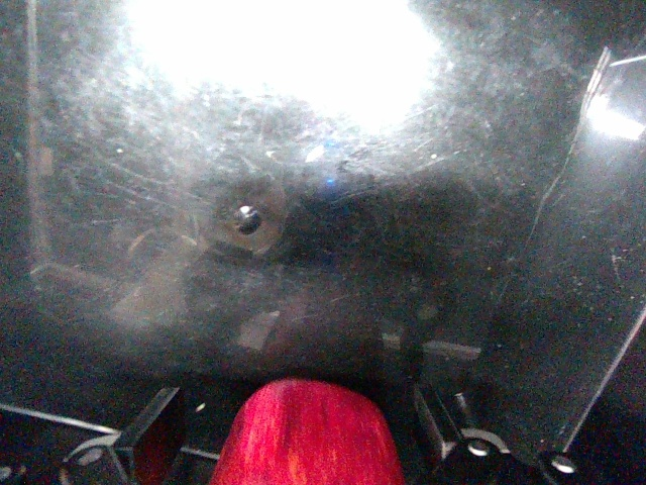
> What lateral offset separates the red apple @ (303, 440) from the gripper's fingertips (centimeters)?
right: 0.3 cm
